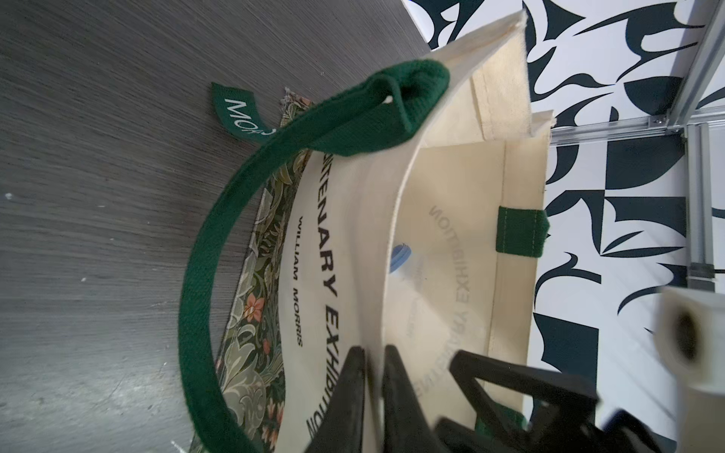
Looking at this photo, would you say point (441, 14) is nearer to the camera than point (591, 362)?
Yes.

What's the camera depth reading for point (420, 318)? (Unit: m)
0.256 meters.

Depth reading at point (371, 406)? (Unit: m)
0.077 meters.

depth of point (435, 186)
(Unit: m)
0.249 meters.

distance from camera to point (130, 432)? (Unit: m)
0.190 meters.

So how far away from us is point (425, 350) in this picture? (Unit: m)
0.249 meters.

